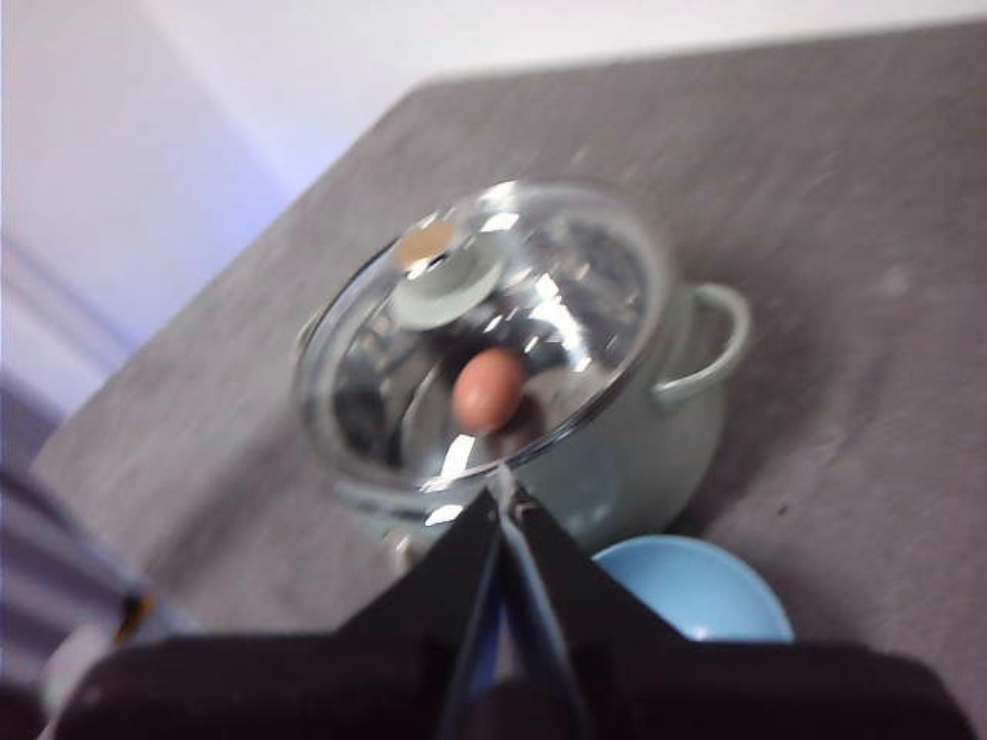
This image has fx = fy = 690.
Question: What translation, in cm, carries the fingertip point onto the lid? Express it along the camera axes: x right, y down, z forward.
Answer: (2.8, -9.0, 33.9)

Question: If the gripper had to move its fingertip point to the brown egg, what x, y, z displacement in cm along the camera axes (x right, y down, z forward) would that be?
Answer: (-1.1, -1.4, 30.0)

